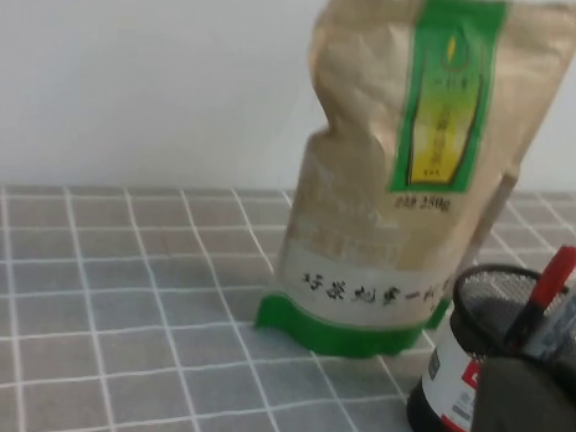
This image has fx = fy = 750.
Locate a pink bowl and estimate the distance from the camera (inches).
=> I'd need a view that shows the pink bowl, and this one doesn't.
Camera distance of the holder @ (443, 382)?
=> The camera is separated from the holder @ (443, 382) by 17.3 inches.
